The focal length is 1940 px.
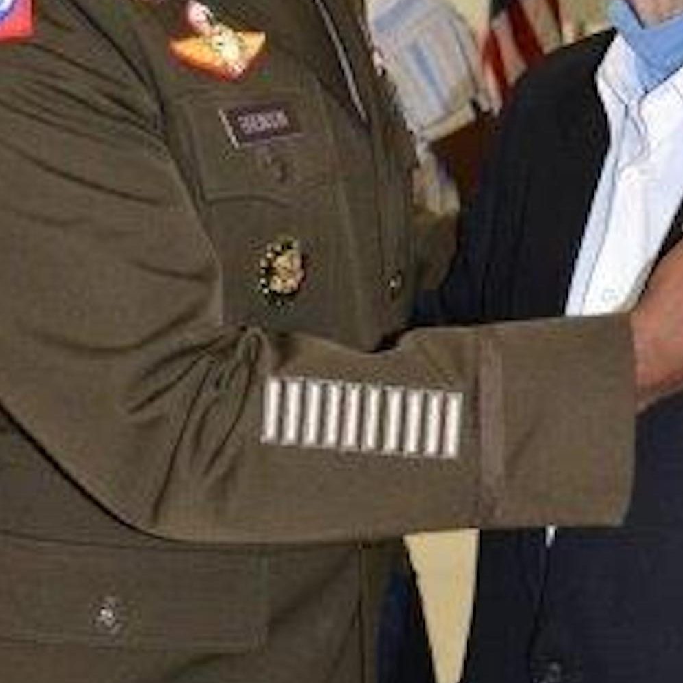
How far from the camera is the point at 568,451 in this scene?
1.24 meters

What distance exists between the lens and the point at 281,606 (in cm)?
146

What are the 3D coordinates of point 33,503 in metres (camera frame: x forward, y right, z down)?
(1.39, -0.22, 0.11)

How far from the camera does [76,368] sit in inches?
49.4

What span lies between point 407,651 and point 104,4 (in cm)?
219

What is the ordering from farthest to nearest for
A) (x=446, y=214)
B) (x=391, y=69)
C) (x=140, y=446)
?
(x=391, y=69)
(x=446, y=214)
(x=140, y=446)

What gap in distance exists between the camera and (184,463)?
1.25 meters

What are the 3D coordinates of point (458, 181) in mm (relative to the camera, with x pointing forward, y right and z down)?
(3372, 204, -280)

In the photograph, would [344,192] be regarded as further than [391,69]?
No

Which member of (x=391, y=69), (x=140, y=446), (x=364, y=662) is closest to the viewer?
(x=140, y=446)

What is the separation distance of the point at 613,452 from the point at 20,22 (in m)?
0.47

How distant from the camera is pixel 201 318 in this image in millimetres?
1266

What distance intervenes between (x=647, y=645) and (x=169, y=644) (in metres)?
0.34

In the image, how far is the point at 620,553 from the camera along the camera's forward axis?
134cm

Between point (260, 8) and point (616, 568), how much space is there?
1.60 ft

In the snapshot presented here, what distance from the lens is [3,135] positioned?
1251mm

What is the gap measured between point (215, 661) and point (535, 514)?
31 cm

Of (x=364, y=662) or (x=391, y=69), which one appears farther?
(x=391, y=69)

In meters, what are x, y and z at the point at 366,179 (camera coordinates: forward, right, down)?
(1.49, 0.02, -0.12)

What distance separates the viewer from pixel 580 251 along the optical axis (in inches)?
56.8

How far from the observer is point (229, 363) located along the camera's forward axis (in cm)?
126

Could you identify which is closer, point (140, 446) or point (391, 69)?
point (140, 446)

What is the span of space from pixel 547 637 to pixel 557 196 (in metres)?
0.34
